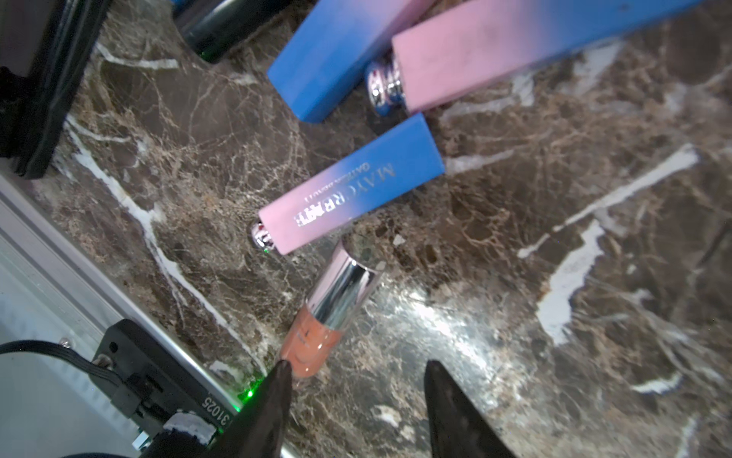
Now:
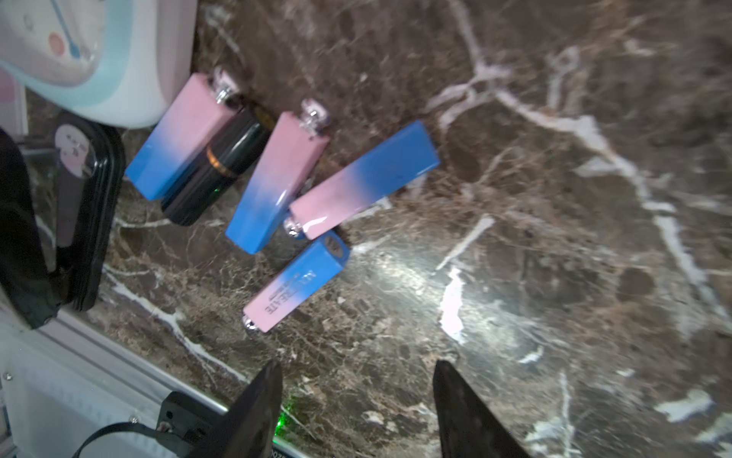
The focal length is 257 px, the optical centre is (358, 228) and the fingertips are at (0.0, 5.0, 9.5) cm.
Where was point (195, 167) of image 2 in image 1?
out of view
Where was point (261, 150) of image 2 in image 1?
out of view
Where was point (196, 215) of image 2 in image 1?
[226, 40]
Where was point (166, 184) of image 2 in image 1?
out of view
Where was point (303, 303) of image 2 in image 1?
[343, 230]
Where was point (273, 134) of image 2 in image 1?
out of view
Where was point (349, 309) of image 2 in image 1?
[406, 256]
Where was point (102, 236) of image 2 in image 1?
[72, 67]
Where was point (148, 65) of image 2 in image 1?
out of view
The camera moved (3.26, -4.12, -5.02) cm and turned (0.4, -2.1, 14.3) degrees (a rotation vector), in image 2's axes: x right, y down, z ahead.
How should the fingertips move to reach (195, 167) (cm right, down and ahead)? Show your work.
In image 1: out of view, so can't triangulate
Estimated depth ≈ 12.8 cm
Right of the camera = (x - centre x) * depth / focal length = (195 - 358) * 12.8 / 257 = -8.1 cm
Down from the camera = (y - centre y) * depth / focal length = (167 - 228) * 12.8 / 257 = -3.0 cm
From the fingertips = (right, down, depth) - fingertips = (-8.1, -3.0, 12.8) - (0.0, 5.0, 9.5) = (-8.1, -8.0, 3.3) cm
Would the fingertips close on that exact spot? no
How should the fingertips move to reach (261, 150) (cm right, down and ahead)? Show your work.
In image 1: out of view, so can't triangulate
Estimated depth ≈ 12.3 cm
Right of the camera ≈ -4.6 cm
Down from the camera ≈ -3.5 cm
From the fingertips = (right, down, depth) - fingertips = (-4.6, -3.5, 12.3) - (0.0, 5.0, 9.5) = (-4.6, -8.5, 2.8) cm
Would the fingertips close on that exact spot? no
